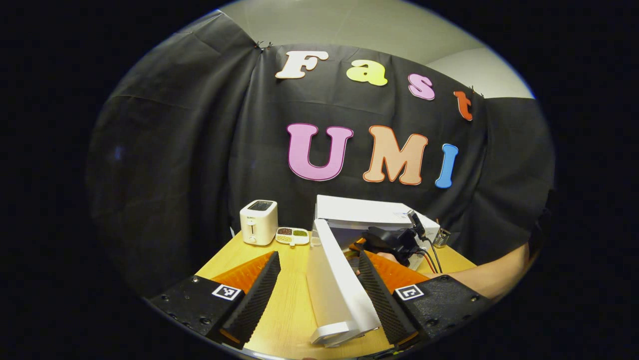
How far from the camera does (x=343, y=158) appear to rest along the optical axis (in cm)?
73.5

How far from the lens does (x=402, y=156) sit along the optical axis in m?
0.715

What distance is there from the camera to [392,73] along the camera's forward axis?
0.665 m

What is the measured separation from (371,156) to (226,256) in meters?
0.777

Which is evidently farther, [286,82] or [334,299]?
[286,82]

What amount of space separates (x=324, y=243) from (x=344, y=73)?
3.031 feet

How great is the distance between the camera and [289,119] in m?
0.726

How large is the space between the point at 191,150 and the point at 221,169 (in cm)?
20.5

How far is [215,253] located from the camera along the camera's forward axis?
627mm

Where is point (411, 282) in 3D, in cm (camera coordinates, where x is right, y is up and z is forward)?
(6.6, -8.1, 8.0)

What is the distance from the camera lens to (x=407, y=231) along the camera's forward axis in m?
0.330

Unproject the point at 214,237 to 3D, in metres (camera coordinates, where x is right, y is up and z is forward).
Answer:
(-0.529, -0.311, 0.639)

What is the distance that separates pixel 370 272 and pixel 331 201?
453 mm

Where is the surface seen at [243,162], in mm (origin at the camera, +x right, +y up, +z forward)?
(-379, 117, 725)

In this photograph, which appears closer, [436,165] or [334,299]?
[334,299]

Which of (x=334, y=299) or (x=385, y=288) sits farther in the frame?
(x=334, y=299)

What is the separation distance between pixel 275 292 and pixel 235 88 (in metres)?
0.982

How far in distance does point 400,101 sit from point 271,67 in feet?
2.525

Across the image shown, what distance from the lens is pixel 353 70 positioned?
26.74 inches

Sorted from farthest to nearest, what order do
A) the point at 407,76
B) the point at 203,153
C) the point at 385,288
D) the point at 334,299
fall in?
1. the point at 407,76
2. the point at 203,153
3. the point at 334,299
4. the point at 385,288

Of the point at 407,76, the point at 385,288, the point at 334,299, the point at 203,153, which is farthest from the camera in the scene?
the point at 407,76

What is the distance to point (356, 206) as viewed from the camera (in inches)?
21.18

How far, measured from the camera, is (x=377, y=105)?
0.700 meters
